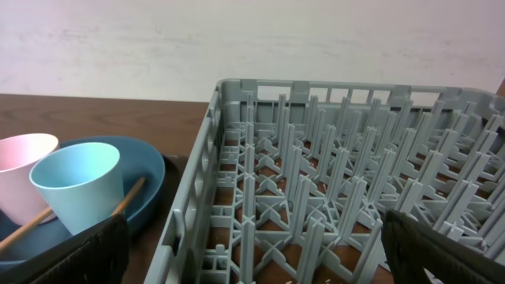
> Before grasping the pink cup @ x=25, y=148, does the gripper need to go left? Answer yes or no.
yes
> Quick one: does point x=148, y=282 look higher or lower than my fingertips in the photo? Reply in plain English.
In the photo, point x=148, y=282 appears lower than the fingertips.
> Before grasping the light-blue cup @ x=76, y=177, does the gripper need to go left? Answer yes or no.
yes
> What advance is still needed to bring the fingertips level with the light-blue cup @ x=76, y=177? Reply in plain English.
16.6 centimetres forward.
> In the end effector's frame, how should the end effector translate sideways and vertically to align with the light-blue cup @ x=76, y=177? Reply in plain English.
Move the gripper 19.4 centimetres left and 8.2 centimetres down.
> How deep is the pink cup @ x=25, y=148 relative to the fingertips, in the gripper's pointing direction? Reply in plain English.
18.9 centimetres.
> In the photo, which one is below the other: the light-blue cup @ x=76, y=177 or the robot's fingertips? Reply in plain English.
The robot's fingertips appear below the light-blue cup @ x=76, y=177 in the photo.
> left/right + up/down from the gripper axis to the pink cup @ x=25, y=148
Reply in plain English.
The in-plane displacement from the gripper axis to the pink cup @ x=25, y=148 amounts to 26.1 centimetres left and 5.9 centimetres down.
